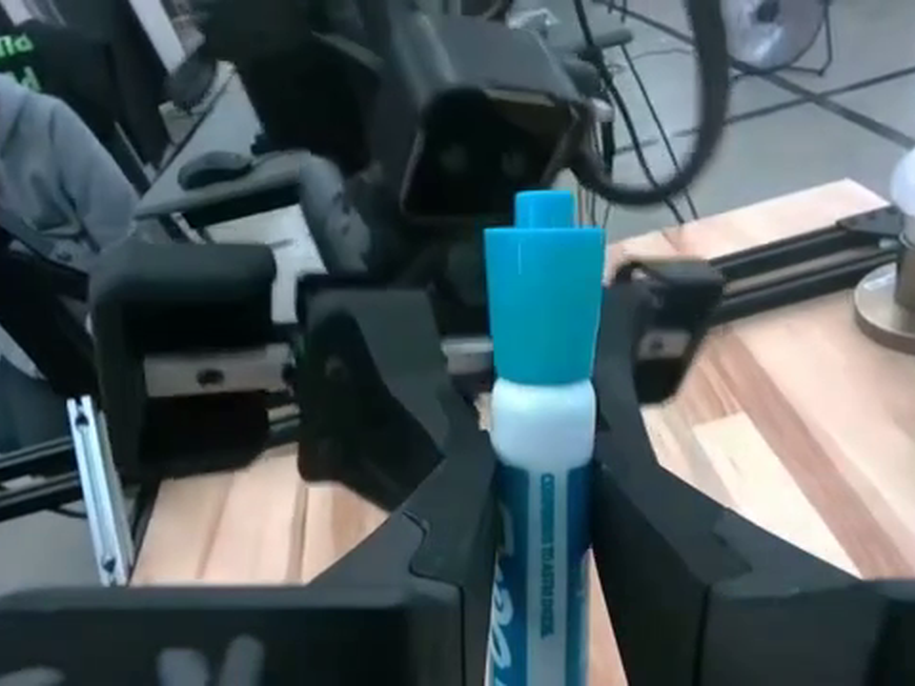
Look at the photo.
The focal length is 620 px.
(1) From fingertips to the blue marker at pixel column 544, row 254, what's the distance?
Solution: 3.9 cm from the fingertips.
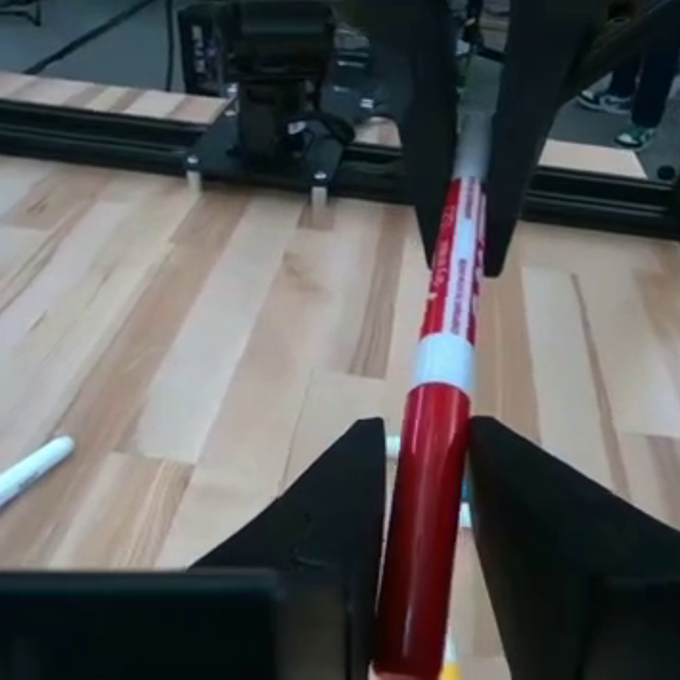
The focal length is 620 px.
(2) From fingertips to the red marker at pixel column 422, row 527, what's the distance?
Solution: 2.0 cm from the fingertips.
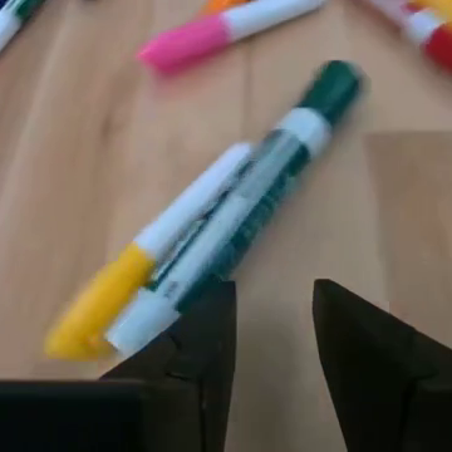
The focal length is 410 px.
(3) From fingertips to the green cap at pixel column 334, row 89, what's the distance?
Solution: 7.6 cm from the fingertips.
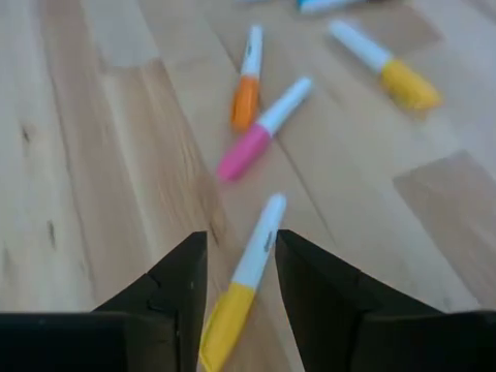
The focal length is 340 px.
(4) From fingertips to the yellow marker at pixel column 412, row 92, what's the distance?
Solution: 15.5 cm from the fingertips.
